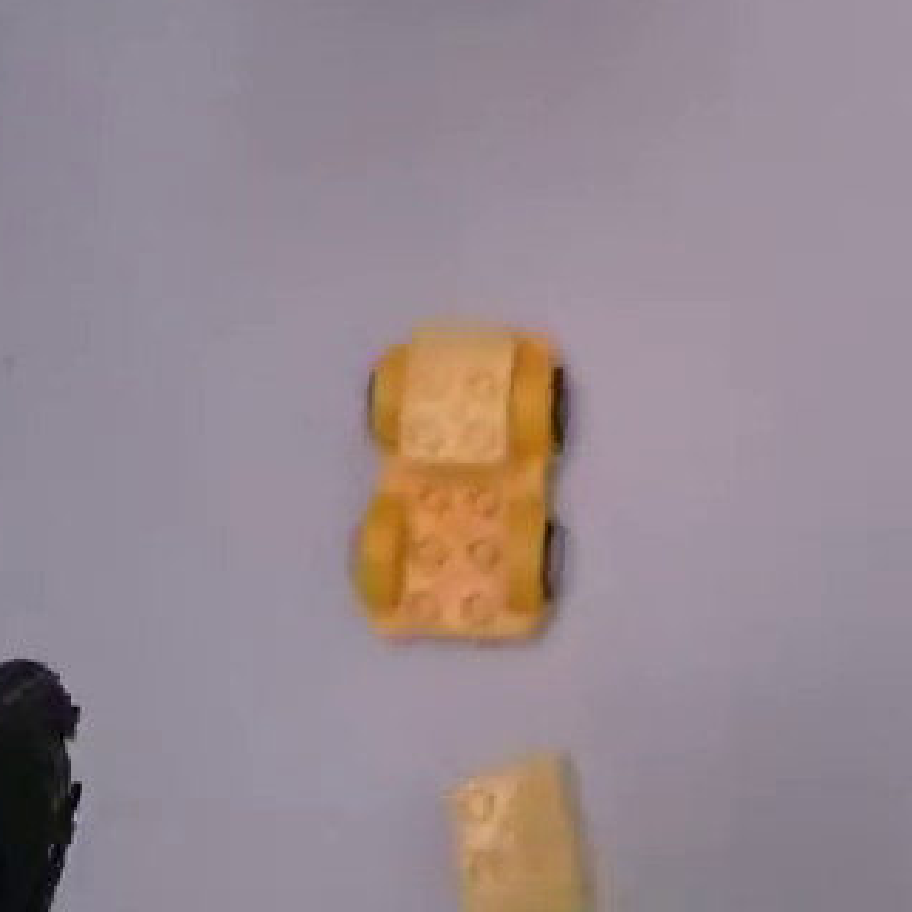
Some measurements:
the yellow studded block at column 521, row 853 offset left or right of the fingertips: left by 2.3 cm
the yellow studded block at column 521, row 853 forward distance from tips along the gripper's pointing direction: 14.4 cm
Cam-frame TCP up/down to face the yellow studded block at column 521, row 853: down
